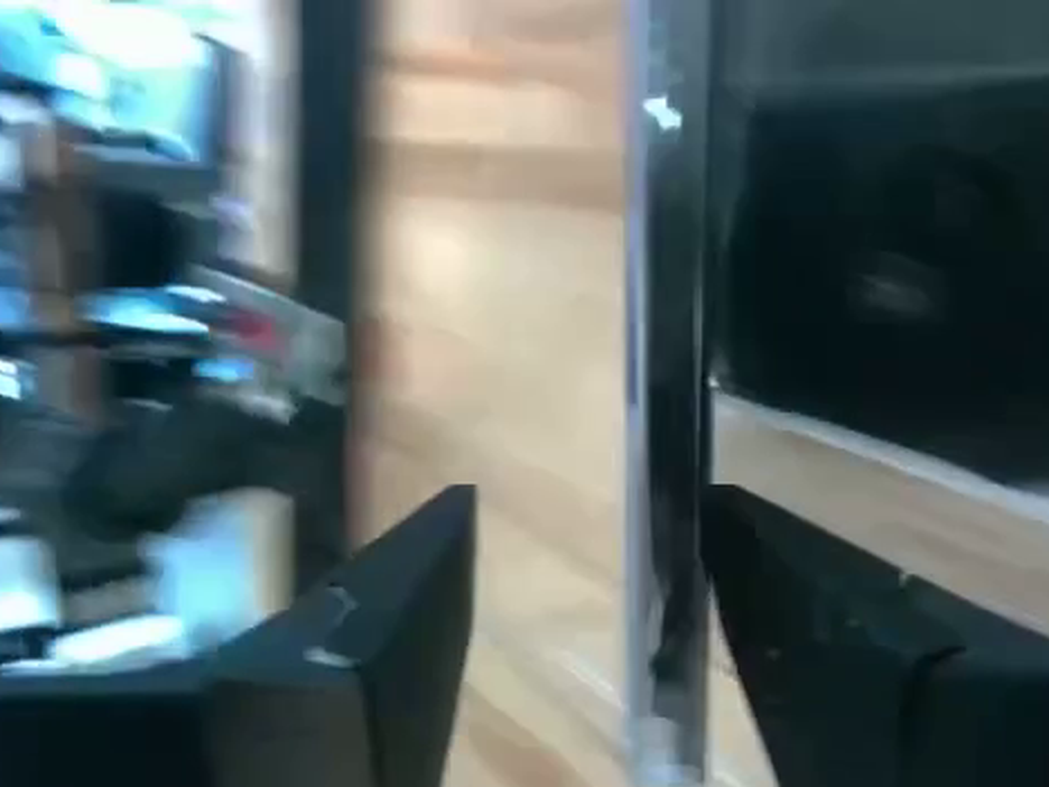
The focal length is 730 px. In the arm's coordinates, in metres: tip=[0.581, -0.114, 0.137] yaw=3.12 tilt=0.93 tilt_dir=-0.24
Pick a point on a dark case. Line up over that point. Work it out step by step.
Dark case: pixel (947, 292)
Where the gripper would land: (985, 422)
Gap right in the image ~ -0.013 m
Gap up in the image ~ 0.033 m
Image right, in the arm's axes = (cos(yaw), sin(yaw)) = (cos(3.12), sin(3.12)) = (-1.000, 0.022)
Image up, in the arm's axes = (-sin(yaw), cos(yaw)) = (-0.022, -1.000)
Move = gap right * image right + gap up * image up = -0.013 * (-1.000, 0.022) + 0.033 * (-0.022, -1.000) = (0.012, -0.033) m
Goal = tip + move = (0.581, -0.114) + (0.012, -0.033) = (0.593, -0.147) m
Length of the move = sqrt(0.012**2 + (-0.033)**2) = 0.035 m
Lined up before the move (within 0.02 m)? 0.035 >= 0.02, so no
